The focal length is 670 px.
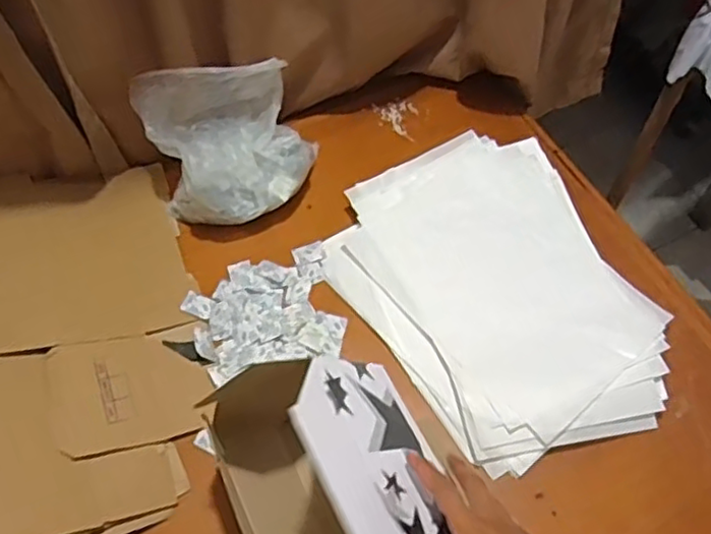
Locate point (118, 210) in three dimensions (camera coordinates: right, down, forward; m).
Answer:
(-0.317, -0.076, 0.892)

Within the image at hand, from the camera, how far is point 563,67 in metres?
1.116

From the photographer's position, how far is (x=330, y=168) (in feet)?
3.138

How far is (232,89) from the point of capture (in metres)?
0.859

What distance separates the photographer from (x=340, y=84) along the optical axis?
98.2cm

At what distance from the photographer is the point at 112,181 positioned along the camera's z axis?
933 mm

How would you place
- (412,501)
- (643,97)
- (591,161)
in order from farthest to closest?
(591,161)
(643,97)
(412,501)

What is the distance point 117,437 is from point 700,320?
0.698 m

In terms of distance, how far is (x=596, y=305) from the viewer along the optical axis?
32.05 inches

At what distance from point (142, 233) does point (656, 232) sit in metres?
1.509

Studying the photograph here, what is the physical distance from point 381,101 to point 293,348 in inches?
17.15

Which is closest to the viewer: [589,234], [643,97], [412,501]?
[412,501]

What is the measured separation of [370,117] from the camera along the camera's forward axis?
3.336ft

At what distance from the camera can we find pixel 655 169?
1880 mm

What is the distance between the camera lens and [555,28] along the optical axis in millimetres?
979

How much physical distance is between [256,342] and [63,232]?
11.30 inches

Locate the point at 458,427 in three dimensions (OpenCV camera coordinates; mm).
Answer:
(116, 182, 755)

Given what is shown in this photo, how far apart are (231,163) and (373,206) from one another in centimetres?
19.4

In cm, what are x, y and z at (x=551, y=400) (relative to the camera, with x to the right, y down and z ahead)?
(21.9, 14.8, 74.4)

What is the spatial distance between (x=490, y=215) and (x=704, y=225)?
121.0 centimetres

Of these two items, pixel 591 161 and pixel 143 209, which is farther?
pixel 591 161

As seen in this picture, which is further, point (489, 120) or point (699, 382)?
point (489, 120)

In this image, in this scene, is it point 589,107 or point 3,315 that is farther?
point 589,107
